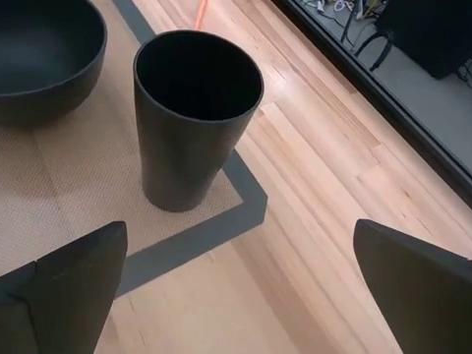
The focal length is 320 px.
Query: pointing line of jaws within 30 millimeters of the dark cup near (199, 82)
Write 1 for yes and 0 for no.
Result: 0
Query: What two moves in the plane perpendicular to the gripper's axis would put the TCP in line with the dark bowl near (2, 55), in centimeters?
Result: Go 21.0 centimeters to the left and 6.0 centimeters up.
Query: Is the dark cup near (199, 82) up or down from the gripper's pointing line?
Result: For pointing at the dark cup near (199, 82), the required vertical shift in the tool frame is up.
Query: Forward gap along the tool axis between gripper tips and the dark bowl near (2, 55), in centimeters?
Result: 22.4 centimeters or so.
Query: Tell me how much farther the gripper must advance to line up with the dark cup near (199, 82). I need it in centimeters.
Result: The dark cup near (199, 82) is 14.4 centimeters ahead.
